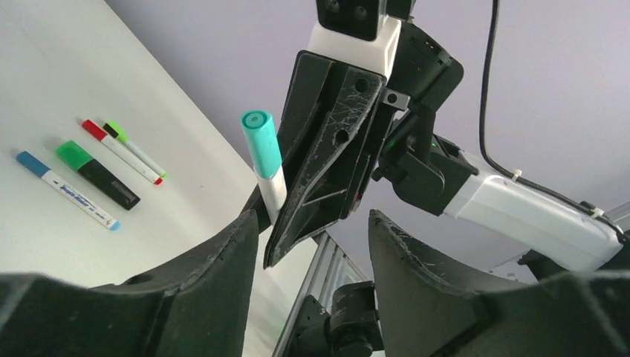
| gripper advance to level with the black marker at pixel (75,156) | 17.8 cm |
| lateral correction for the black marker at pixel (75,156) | Left |
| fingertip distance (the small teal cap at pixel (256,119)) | 5.5 cm |
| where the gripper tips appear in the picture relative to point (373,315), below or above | Above |
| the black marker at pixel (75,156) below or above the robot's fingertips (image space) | Above |
